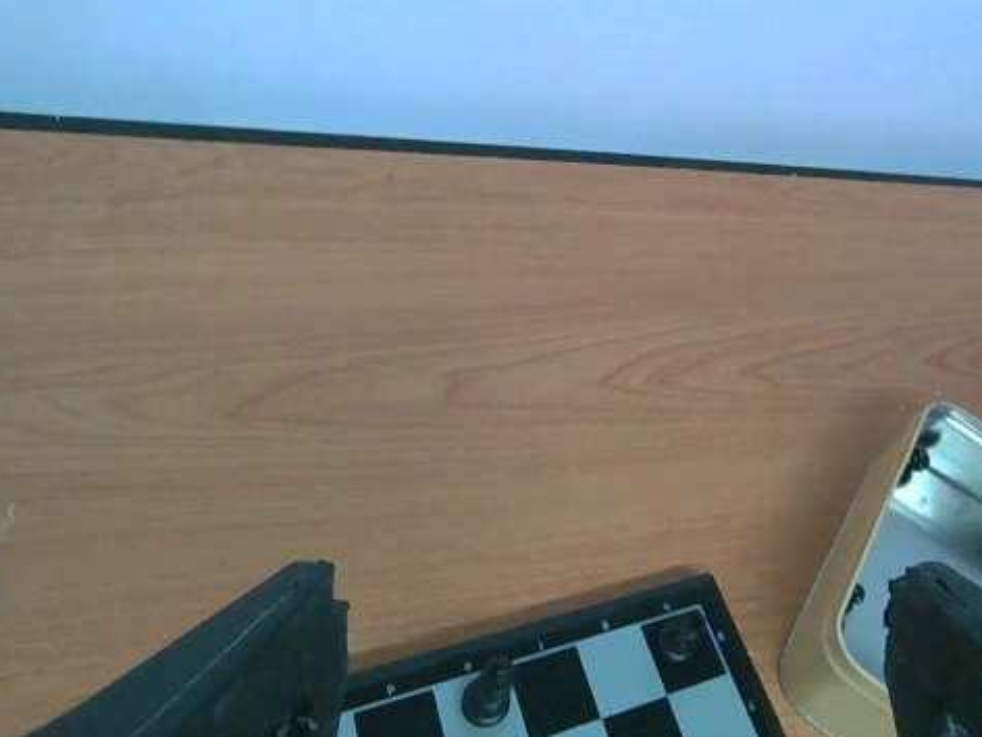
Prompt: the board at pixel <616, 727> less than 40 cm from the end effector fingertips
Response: Yes.

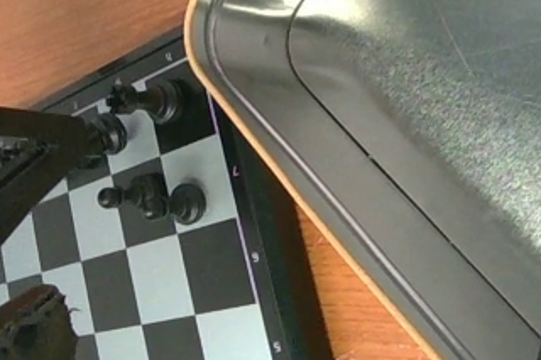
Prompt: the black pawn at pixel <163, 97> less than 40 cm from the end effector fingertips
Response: Yes.

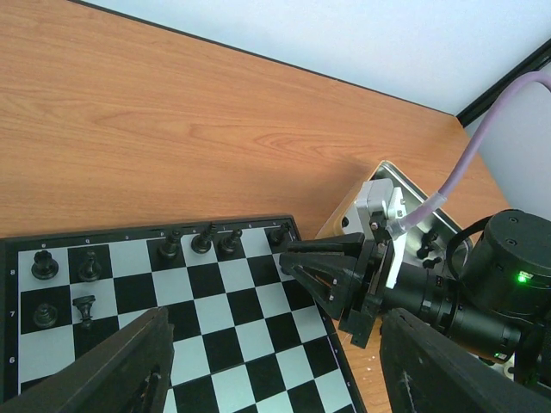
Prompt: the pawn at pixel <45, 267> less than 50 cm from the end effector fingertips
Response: Yes.

